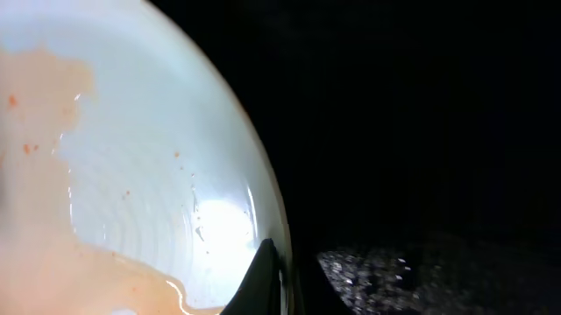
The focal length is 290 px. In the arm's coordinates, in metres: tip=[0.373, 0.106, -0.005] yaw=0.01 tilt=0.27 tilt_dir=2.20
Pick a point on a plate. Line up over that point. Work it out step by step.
Plate: at (131, 130)
Where the gripper would land: (280, 250)
Offset right in the picture ≈ -0.052 m
Offset up in the picture ≈ 0.042 m
Picture right, in the arm's axes = (cos(yaw), sin(yaw)) = (cos(0.01), sin(0.01)) = (1.000, 0.010)
Picture up, in the arm's axes = (-sin(yaw), cos(yaw)) = (-0.010, 1.000)
Move = offset right × picture right + offset up × picture up = -0.052 × (1.000, 0.010) + 0.042 × (-0.010, 1.000) = (-0.052, 0.041) m
New position = tip + move = (0.373, 0.106) + (-0.052, 0.041) = (0.321, 0.147) m
Distance to move = √((-0.052)² + 0.041²) = 0.066 m
Lined up before moving (within 0.02 m)? 0.066 ≥ 0.02, so no
